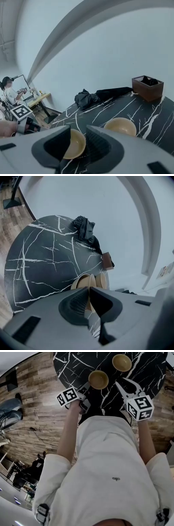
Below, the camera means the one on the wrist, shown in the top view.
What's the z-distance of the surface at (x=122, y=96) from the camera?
458 mm
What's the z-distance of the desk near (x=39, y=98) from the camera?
1417 mm
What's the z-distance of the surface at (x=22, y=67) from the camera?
1650 mm
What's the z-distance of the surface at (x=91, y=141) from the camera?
79 mm
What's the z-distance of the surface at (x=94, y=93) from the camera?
520 mm
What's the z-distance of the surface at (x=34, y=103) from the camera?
1183 mm
